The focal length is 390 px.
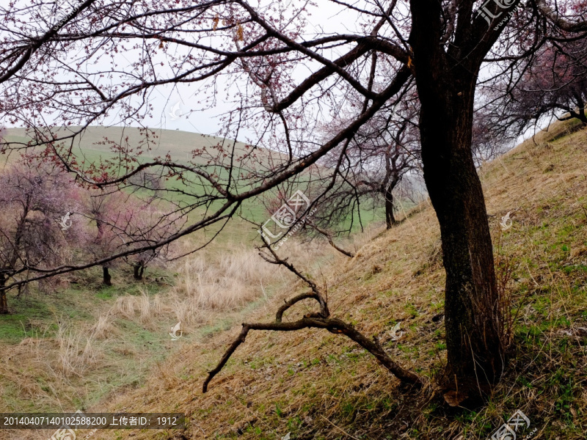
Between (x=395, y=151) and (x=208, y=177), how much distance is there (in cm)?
850

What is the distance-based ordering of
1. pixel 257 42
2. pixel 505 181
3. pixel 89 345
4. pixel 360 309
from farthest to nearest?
pixel 505 181 > pixel 89 345 > pixel 360 309 > pixel 257 42

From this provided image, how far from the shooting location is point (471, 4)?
2516 millimetres

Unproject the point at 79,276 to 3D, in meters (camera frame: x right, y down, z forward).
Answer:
(-6.41, 1.71, 11.46)

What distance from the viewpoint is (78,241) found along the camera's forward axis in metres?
10.1

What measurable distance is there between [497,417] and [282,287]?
9.67 metres

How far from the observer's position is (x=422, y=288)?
4.68 m

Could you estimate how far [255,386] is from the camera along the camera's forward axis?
170 inches

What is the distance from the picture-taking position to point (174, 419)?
14.5 ft

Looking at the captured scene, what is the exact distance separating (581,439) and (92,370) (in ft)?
25.6

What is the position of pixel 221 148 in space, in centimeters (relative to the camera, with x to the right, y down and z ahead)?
(-62, -61, 330)

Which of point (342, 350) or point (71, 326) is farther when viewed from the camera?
point (71, 326)

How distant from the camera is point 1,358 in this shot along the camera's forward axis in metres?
6.95

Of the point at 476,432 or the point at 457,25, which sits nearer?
the point at 476,432

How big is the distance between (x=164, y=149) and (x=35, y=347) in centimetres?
3130

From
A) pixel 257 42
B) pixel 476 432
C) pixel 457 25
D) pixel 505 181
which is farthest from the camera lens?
pixel 505 181

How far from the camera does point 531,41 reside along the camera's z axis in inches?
168

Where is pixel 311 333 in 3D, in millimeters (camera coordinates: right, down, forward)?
(238, 1507, 5134)

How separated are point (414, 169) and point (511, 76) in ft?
29.4

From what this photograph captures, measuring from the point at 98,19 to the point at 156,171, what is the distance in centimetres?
119

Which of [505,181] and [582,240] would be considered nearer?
[582,240]

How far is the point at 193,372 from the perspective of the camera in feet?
20.0

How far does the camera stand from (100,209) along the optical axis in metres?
11.6
